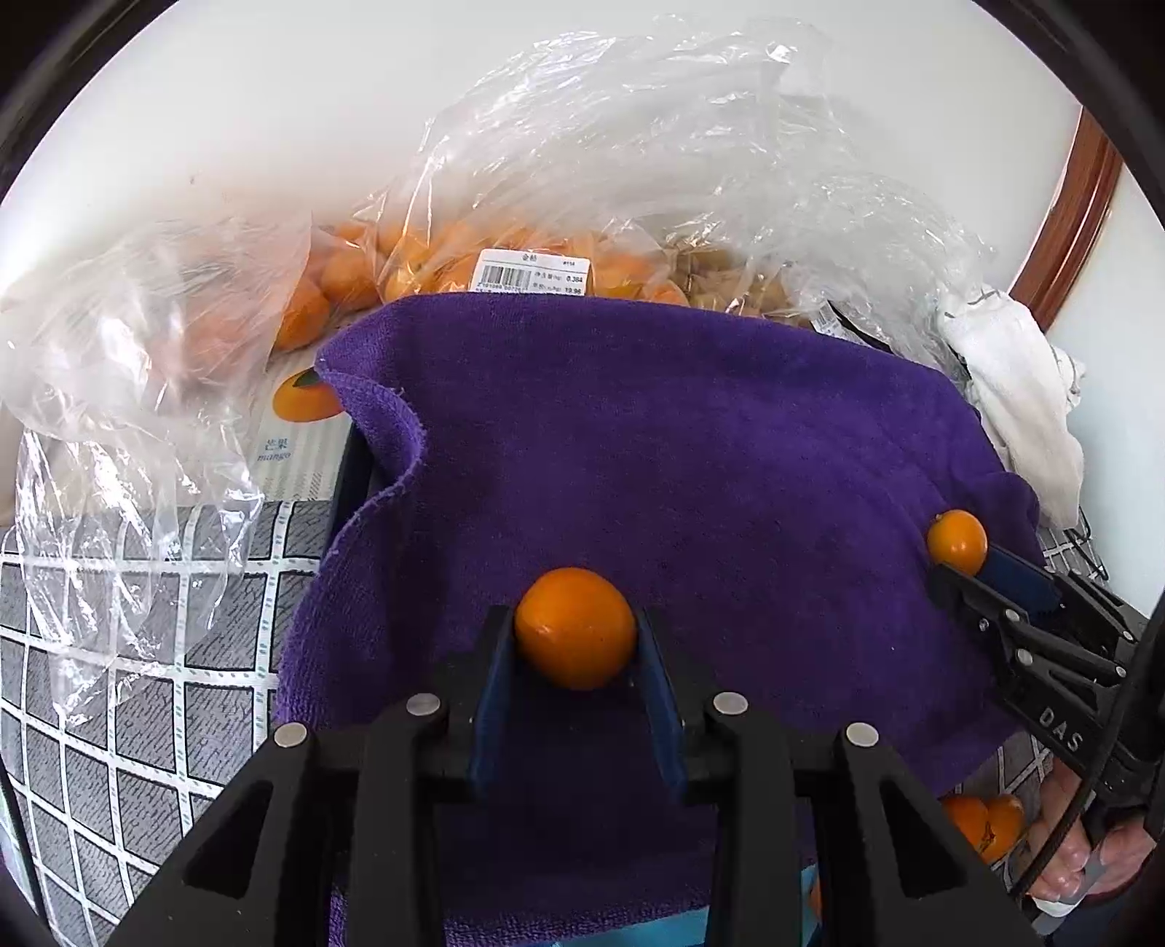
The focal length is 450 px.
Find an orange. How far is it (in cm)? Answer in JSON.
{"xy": [572, 619], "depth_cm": 10.4}
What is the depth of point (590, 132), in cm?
18.4
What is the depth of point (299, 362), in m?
0.189
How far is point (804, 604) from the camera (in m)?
0.147
